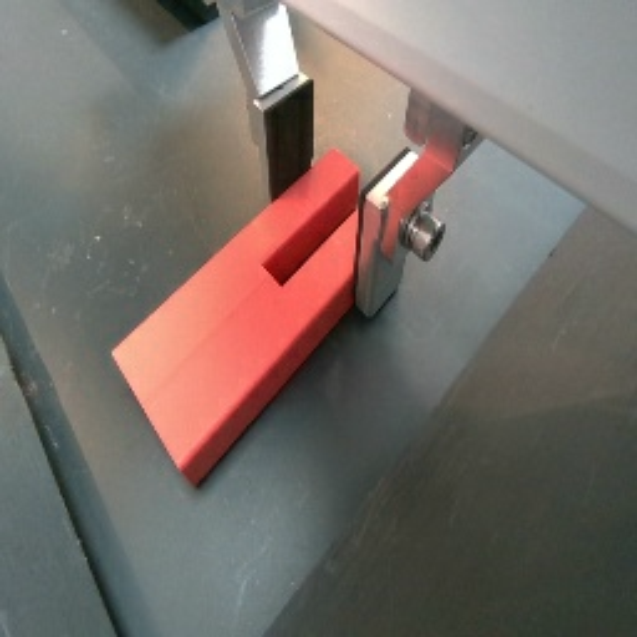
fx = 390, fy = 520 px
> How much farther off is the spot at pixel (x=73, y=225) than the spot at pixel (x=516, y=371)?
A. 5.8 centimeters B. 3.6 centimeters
A. 5.8 centimeters
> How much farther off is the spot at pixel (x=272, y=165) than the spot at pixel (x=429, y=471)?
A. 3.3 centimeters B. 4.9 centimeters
B. 4.9 centimeters
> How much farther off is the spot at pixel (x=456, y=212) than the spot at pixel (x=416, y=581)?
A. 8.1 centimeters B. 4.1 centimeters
A. 8.1 centimeters
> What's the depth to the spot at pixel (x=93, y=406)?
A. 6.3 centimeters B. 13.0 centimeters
B. 13.0 centimeters
